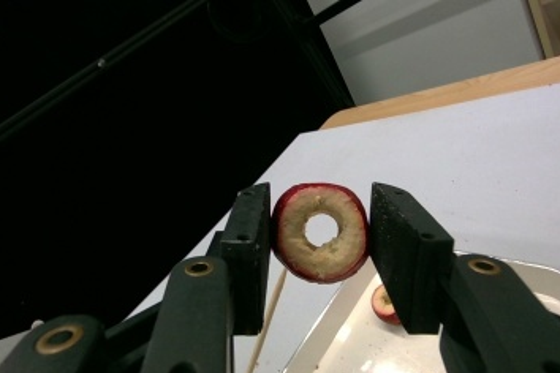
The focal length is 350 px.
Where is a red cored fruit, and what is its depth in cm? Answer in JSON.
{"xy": [323, 264], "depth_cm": 8.2}
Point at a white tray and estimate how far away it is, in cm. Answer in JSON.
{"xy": [355, 346], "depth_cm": 23.7}
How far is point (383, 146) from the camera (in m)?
0.432
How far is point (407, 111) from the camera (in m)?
0.506
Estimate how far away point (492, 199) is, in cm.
26.6
